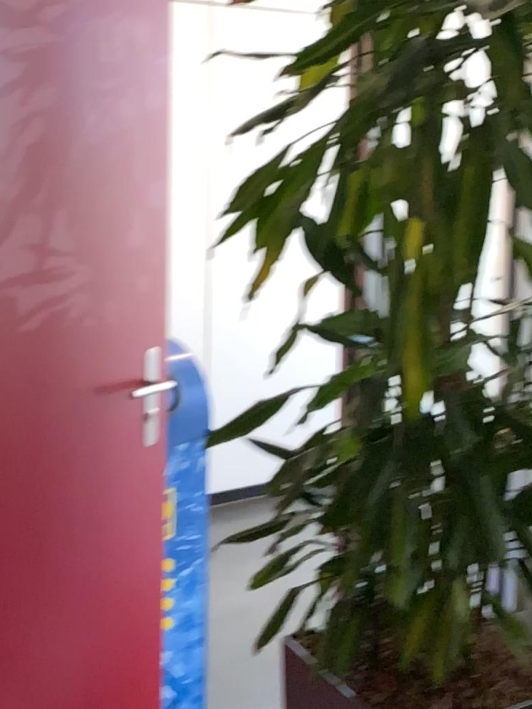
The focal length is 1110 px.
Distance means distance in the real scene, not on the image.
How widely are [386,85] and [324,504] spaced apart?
64 cm

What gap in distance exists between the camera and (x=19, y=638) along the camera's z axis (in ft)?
8.03

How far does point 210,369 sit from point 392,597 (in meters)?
3.03

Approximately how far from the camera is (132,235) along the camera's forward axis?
2588 mm

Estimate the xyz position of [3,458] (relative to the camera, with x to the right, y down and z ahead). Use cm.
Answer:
(-54, 21, 233)

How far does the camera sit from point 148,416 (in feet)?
8.97

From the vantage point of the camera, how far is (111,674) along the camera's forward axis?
2.72 meters

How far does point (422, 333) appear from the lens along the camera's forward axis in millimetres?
1604

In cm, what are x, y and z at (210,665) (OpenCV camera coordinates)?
(-17, 95, 356)

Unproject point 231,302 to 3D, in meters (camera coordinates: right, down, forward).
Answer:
(-0.15, -0.22, 4.68)

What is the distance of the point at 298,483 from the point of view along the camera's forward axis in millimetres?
1805

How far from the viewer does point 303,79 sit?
5.65 ft

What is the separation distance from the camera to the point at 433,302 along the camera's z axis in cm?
153

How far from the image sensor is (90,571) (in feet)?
8.59
